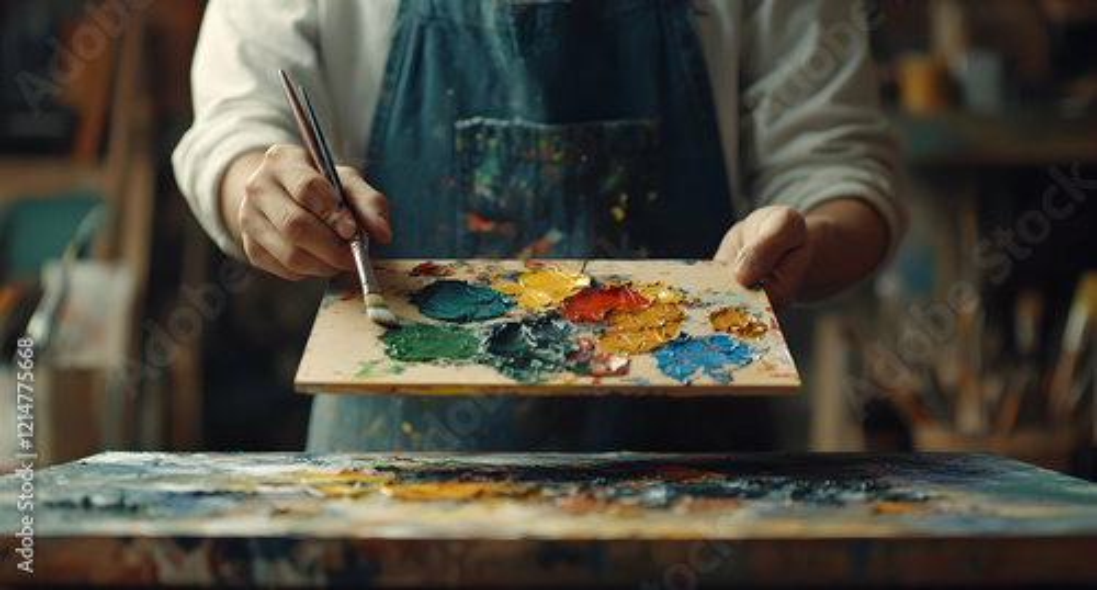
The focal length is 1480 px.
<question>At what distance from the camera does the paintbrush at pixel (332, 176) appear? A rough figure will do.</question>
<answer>About 1052mm</answer>
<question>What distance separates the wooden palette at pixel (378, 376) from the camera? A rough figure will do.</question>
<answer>About 952mm</answer>
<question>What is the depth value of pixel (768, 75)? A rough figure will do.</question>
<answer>About 1283mm</answer>
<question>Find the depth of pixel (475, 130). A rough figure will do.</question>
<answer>About 1251mm</answer>
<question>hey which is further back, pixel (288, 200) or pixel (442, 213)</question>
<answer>Pixel (442, 213)</answer>
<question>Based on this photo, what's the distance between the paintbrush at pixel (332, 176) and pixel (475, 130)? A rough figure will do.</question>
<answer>About 226mm</answer>
